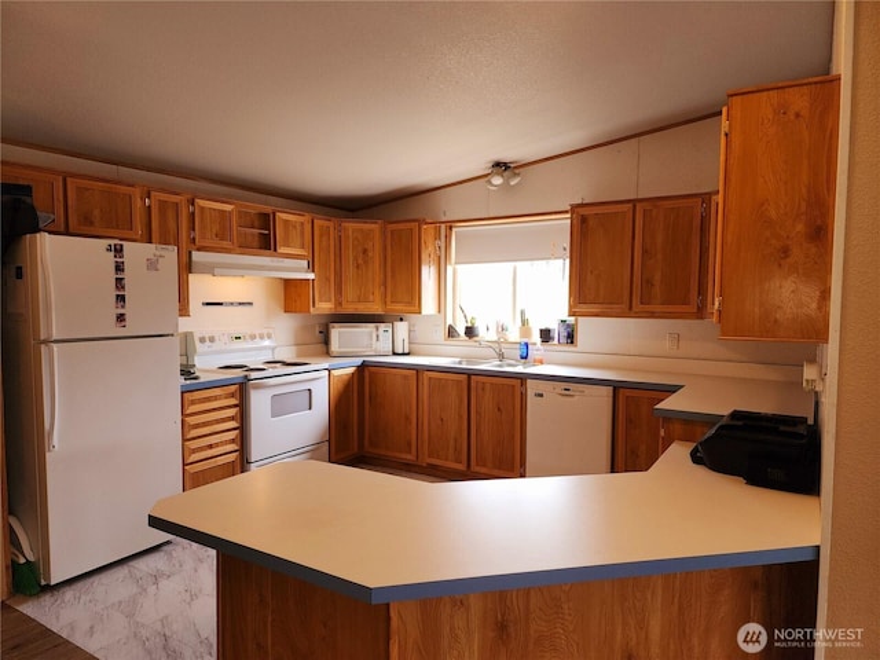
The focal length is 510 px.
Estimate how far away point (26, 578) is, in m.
2.410
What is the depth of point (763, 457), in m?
1.505
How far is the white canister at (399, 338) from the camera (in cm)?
465.6
